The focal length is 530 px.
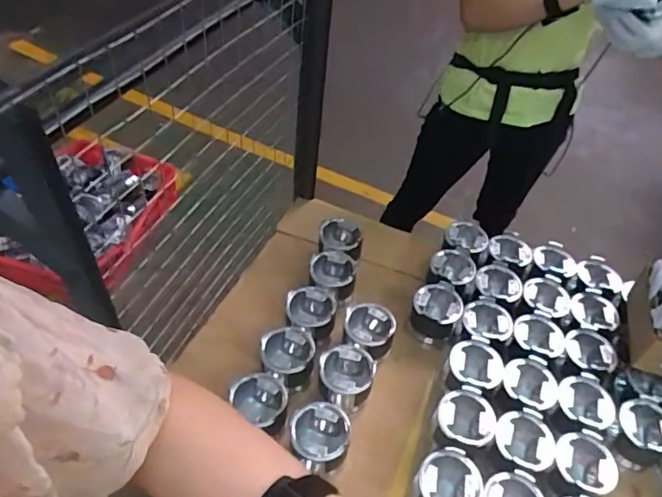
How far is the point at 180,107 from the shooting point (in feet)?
2.545

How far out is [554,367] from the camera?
0.995m

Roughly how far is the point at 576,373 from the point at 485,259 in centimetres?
32.8

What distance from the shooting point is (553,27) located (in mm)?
1035

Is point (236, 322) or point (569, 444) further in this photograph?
point (236, 322)

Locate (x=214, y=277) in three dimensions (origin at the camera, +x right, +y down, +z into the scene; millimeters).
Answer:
(-245, 62, 1115)

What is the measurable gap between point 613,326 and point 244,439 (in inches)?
37.42

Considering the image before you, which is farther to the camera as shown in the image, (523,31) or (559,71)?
(559,71)

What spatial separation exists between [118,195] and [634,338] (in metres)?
0.971

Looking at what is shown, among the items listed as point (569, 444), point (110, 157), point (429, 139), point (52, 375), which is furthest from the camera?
point (429, 139)

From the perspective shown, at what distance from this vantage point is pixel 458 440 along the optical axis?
0.856 meters

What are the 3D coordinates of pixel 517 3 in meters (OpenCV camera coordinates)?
(0.380, -0.499, 1.064)

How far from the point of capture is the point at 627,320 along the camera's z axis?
3.498 ft

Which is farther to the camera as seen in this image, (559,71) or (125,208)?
(559,71)

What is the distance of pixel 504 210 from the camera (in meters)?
1.463

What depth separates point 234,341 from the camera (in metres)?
1.036

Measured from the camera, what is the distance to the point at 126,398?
12.57 inches

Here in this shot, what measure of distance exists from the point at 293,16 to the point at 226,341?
641 mm

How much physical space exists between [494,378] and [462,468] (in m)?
0.183

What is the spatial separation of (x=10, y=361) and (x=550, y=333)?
0.991 metres

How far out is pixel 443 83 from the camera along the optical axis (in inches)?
51.26

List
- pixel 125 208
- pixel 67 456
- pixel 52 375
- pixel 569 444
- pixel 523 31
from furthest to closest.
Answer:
1. pixel 523 31
2. pixel 569 444
3. pixel 125 208
4. pixel 67 456
5. pixel 52 375

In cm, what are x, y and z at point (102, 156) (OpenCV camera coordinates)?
(-30.8, -12.4, 71.6)
